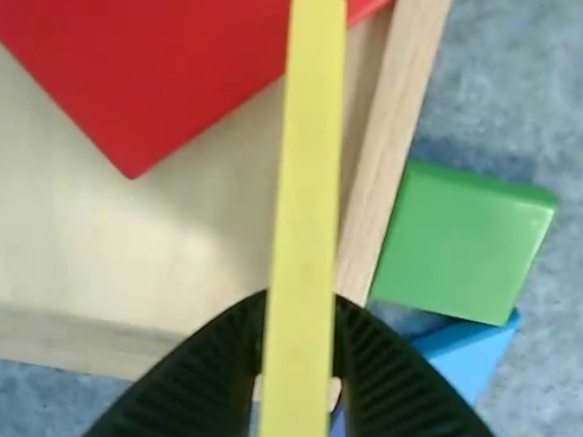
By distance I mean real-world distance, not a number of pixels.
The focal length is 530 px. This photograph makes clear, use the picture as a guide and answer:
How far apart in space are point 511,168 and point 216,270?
0.077m

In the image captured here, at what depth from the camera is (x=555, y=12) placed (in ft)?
0.345

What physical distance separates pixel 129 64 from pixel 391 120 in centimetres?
5.4

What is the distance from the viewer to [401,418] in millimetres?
86

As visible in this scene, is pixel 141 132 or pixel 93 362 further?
pixel 93 362

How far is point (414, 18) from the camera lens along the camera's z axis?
0.329ft

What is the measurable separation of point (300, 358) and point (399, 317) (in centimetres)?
6.9

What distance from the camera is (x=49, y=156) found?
5.09 inches

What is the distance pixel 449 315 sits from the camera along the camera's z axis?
142 millimetres

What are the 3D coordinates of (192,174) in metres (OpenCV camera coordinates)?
(-0.023, -0.010, 0.127)

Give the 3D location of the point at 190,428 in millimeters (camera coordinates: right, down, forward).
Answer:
(-16, 32, 85)

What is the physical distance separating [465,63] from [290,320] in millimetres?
68

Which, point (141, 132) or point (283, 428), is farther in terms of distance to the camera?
point (141, 132)

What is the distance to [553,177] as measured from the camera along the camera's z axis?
121mm

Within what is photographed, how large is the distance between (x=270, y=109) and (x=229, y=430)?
0.215 feet

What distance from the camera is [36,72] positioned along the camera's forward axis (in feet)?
0.364

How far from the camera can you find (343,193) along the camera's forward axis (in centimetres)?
12.0

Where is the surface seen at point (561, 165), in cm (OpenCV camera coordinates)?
(6.2, -1.2, 12.0)

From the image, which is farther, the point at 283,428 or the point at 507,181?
the point at 507,181

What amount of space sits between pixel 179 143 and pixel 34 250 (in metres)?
0.055

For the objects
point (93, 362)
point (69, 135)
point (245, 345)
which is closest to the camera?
point (245, 345)

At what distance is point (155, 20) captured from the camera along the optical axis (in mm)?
104

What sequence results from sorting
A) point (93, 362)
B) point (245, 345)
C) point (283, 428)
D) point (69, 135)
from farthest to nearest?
point (93, 362) → point (69, 135) → point (245, 345) → point (283, 428)
